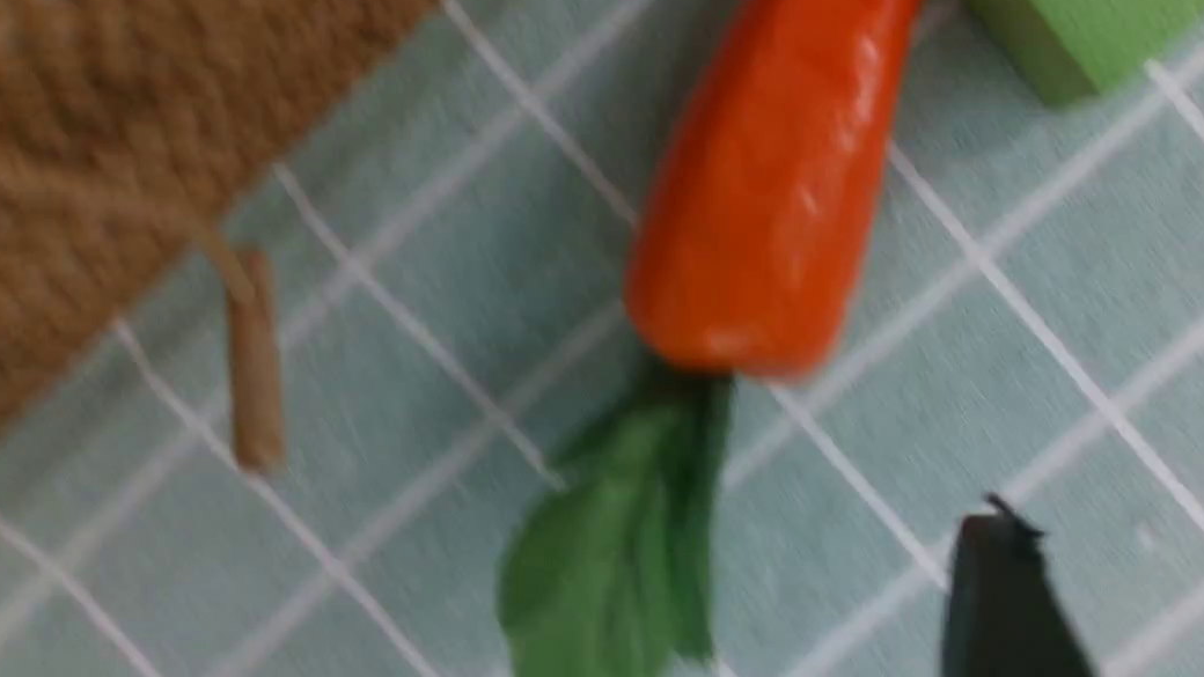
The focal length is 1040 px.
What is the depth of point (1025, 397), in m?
0.212
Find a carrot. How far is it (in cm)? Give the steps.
Position in the image: (757, 221)
Endpoints: (693, 97), (884, 153)
Span in pixels = √((884 − 693)² + (153 − 97)²) = 199 px
Physical span ≈ 3.5 cm
Depth = focal length × physical span ÷ span in pixels = 1040 × 3.5 ÷ 199 = 18.3 cm
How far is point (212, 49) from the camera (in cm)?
14.8
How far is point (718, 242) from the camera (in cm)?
17.8
